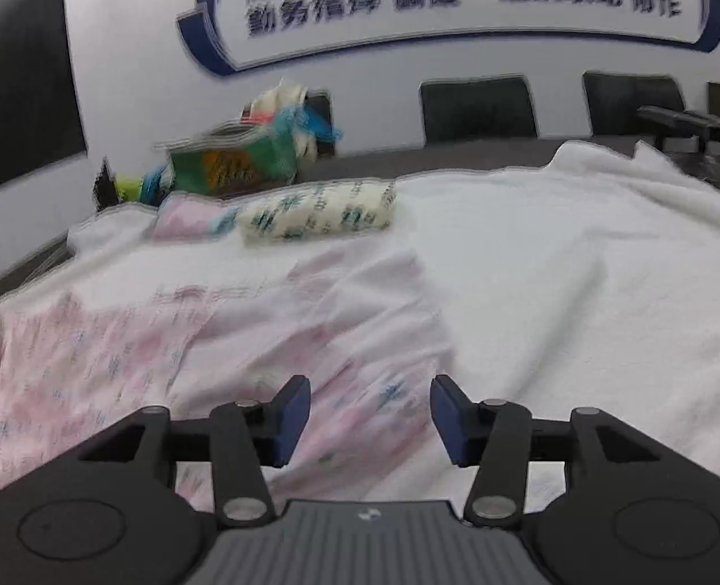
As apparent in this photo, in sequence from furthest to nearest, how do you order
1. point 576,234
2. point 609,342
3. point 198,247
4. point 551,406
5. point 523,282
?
1. point 198,247
2. point 576,234
3. point 523,282
4. point 609,342
5. point 551,406

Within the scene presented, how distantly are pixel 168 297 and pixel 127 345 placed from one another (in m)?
0.098

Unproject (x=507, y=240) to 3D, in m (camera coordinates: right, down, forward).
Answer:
(0.162, -0.057, 0.448)

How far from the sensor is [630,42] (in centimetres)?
202.3

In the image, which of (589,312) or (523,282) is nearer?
(589,312)

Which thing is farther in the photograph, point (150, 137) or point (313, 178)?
point (150, 137)

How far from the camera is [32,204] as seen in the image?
188.0 centimetres

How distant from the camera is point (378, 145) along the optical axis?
2.645m

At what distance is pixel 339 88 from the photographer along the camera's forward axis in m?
2.501

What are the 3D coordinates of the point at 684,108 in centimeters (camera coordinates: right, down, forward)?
(133.0, -75.2, 124.8)

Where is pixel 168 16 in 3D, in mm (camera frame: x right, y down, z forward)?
(-1376, -1937, 2330)

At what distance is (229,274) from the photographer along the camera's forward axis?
49.1 centimetres

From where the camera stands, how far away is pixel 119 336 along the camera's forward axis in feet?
1.287

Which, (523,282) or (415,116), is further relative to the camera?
(415,116)

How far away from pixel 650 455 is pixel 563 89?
2.869 m

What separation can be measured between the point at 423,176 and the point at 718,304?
552 millimetres

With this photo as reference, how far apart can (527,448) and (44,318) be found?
0.612 metres

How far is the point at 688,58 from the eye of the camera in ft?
6.400

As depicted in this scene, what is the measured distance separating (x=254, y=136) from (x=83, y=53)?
2.480m

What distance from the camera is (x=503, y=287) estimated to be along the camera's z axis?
0.360m

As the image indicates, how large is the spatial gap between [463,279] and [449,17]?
8.206ft

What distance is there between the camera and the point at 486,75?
2.329 metres

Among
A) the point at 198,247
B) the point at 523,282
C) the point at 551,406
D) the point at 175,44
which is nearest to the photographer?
the point at 551,406
